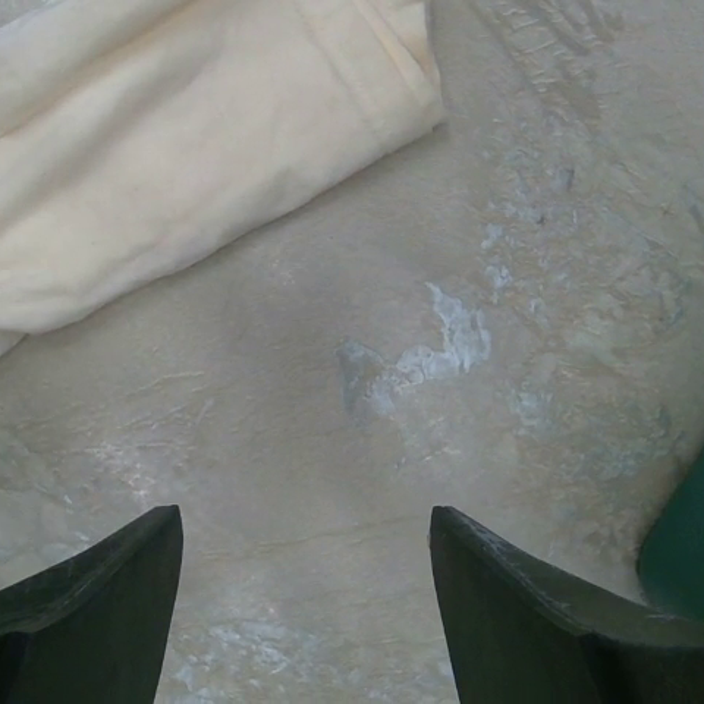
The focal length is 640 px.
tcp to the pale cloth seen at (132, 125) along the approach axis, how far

11.8 centimetres

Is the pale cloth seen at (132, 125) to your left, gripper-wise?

yes

